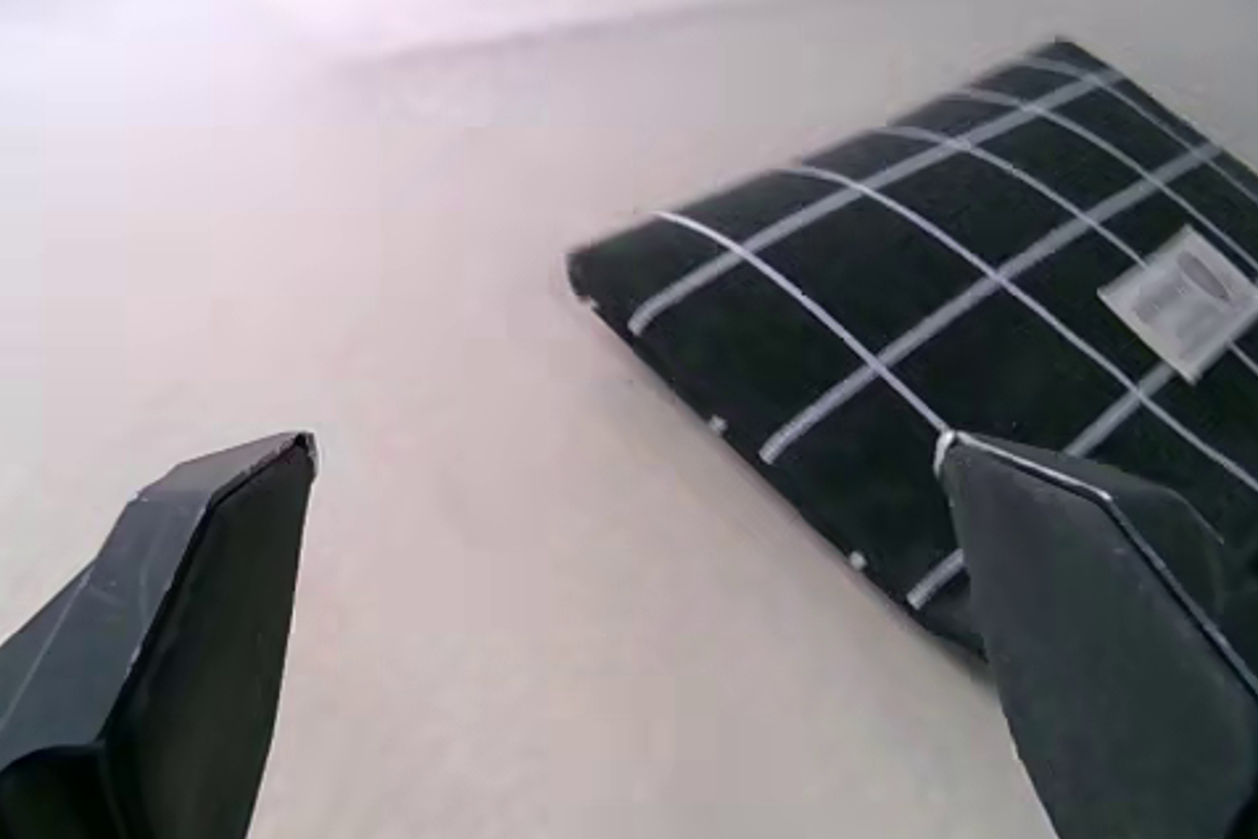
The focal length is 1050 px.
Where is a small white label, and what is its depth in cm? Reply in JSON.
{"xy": [1185, 302], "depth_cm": 22.8}
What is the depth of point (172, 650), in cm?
6.6
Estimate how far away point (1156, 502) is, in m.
0.076
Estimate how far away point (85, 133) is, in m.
0.193
